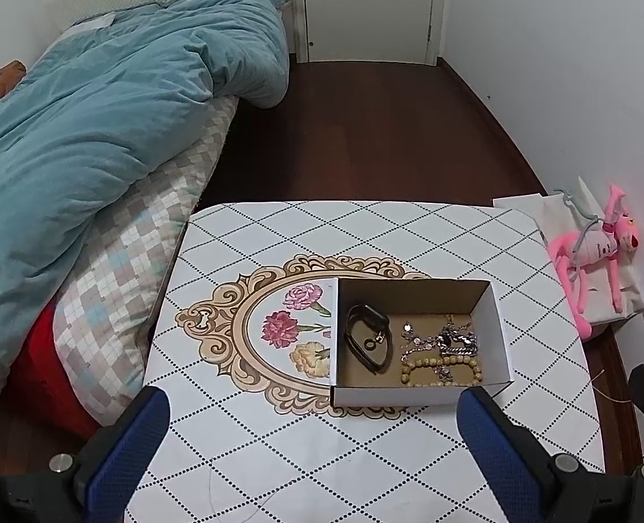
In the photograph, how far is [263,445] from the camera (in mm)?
317

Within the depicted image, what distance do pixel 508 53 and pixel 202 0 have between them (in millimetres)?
1368

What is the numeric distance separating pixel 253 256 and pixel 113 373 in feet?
0.801

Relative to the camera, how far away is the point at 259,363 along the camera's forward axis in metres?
0.375

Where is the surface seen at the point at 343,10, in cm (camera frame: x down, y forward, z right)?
(-153.9, 173.3, 14.5)

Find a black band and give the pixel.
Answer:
(368, 338)

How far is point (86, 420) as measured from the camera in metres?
0.395

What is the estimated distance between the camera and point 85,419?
395 millimetres

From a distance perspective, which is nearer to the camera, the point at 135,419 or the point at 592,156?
the point at 135,419

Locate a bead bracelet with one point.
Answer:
[442, 370]

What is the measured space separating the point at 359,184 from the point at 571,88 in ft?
2.815

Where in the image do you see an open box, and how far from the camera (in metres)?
(416,395), 0.304 metres

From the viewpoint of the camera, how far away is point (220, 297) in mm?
430

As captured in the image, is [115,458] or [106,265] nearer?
[115,458]

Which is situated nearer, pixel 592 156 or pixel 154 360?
pixel 154 360

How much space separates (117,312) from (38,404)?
24.5 cm

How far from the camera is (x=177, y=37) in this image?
575 mm

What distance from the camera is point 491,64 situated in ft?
4.437

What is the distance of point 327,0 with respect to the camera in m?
1.680

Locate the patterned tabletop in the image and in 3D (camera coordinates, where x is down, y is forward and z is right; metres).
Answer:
[365,498], at (0.229, 0.282, 0.045)

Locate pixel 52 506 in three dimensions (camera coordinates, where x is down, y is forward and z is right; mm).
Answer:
(50, 42, -56)
